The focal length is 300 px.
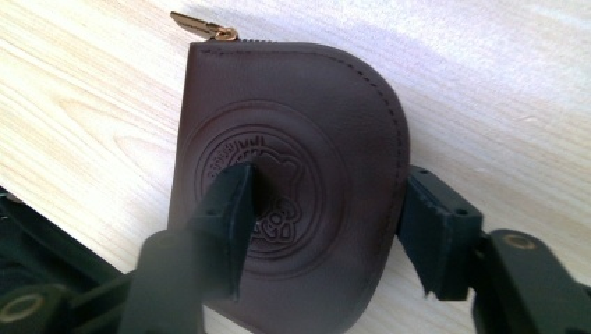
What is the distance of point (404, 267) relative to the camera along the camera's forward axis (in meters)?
0.12

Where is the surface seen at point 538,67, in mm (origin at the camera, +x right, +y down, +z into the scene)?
(79, -32, 98)

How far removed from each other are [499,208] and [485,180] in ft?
0.04

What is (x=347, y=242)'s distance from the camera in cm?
10.0

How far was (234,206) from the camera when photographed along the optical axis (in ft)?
0.24

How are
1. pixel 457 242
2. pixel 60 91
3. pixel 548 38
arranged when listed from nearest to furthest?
pixel 457 242 < pixel 548 38 < pixel 60 91

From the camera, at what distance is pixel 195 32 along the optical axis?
128 millimetres

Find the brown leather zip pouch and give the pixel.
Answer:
[300,174]

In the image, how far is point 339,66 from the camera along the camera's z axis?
0.09 m

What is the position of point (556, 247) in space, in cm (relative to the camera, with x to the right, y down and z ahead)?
(9.3, 2.9, 10.7)

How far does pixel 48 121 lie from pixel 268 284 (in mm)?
151

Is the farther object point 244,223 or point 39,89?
point 39,89

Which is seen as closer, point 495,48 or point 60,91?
point 495,48

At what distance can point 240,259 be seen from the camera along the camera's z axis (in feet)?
0.25

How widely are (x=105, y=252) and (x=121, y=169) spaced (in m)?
0.05

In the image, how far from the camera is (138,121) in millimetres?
146

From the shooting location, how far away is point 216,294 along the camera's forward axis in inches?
2.84

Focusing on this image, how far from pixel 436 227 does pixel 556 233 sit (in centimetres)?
7.0
